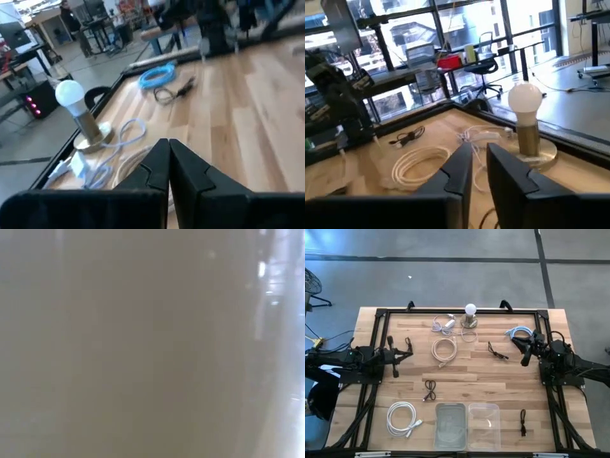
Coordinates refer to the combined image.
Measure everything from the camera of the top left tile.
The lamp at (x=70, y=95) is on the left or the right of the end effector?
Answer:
left
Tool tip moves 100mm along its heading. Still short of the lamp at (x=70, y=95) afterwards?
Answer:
Yes
